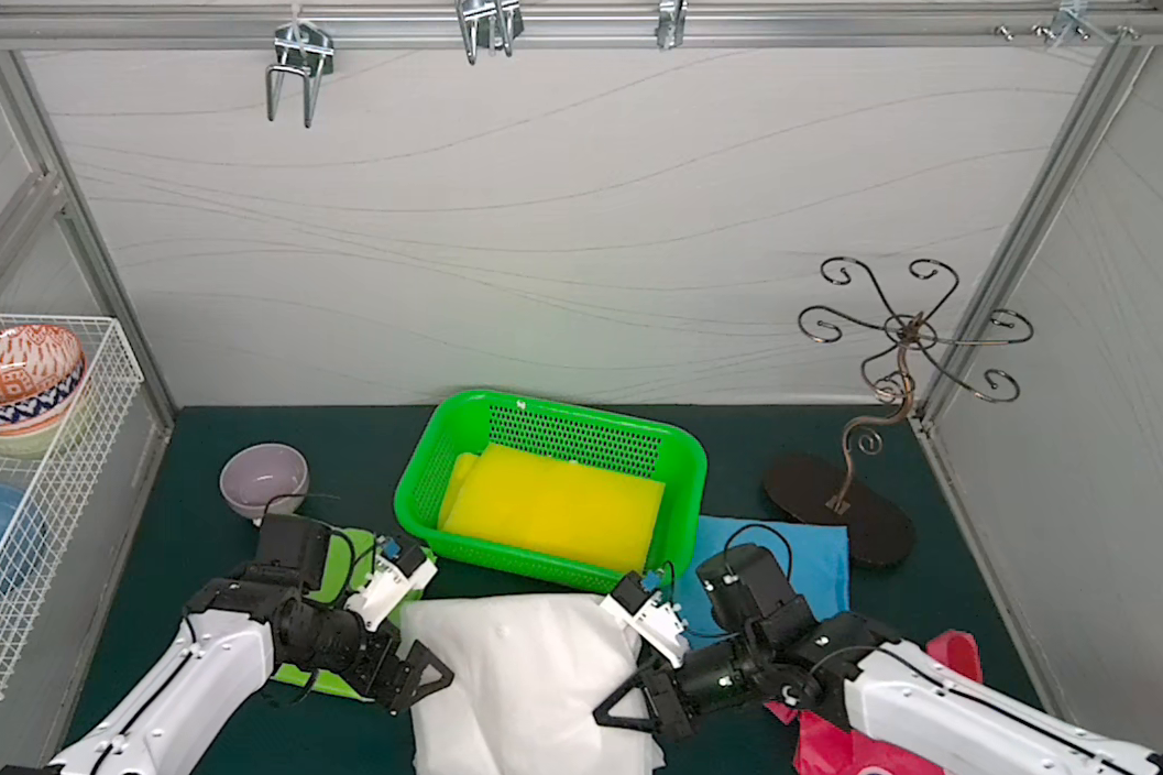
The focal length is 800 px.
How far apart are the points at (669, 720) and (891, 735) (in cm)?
18.4
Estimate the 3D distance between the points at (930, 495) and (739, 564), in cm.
63.0
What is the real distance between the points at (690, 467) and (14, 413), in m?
0.76
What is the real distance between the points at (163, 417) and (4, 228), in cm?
41.2
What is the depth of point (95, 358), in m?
0.73
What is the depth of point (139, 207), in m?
1.00
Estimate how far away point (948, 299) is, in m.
0.90
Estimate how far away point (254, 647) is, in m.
0.59
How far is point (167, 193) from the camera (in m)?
0.99
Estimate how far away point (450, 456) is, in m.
1.14
